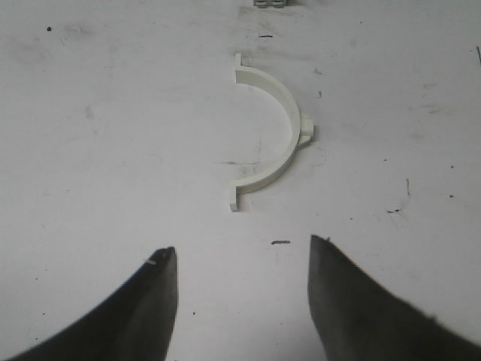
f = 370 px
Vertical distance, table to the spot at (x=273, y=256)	0.0 cm
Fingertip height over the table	18.8 cm
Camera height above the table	30.7 cm
